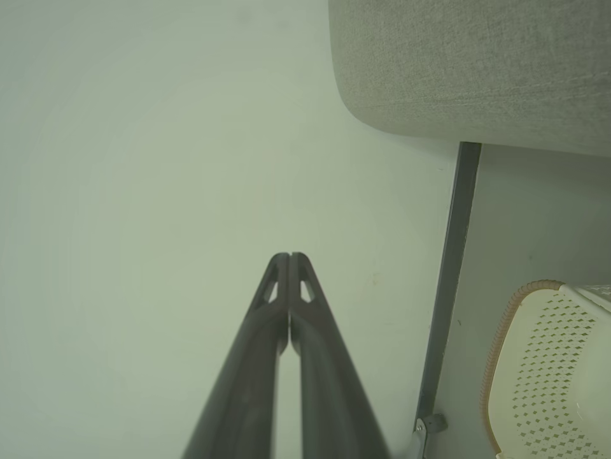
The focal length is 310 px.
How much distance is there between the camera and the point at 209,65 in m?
0.495

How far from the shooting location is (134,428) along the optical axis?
71.2 cm

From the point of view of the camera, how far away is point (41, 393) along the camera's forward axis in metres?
0.632

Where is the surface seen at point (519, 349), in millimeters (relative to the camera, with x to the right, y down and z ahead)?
(304, 170, 422)

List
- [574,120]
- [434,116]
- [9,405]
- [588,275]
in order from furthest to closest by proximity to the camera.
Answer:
[9,405] > [588,275] > [434,116] > [574,120]

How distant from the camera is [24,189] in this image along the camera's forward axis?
498 millimetres

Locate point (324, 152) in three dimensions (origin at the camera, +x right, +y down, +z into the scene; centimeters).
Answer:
(3.5, -13.8, 57.5)

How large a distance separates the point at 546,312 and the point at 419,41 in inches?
15.03

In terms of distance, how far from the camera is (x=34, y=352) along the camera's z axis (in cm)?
59.8

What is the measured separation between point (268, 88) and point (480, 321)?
631 mm

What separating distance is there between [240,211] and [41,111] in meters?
0.337

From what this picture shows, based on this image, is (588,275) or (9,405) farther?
(9,405)

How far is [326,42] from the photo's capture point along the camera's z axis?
0.507 metres

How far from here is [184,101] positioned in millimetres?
505

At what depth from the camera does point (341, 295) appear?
27.18 inches

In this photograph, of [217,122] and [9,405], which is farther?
[9,405]

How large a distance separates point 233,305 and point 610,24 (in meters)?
0.646

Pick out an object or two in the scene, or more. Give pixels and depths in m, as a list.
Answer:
- basket (589, 376): 0.422 m
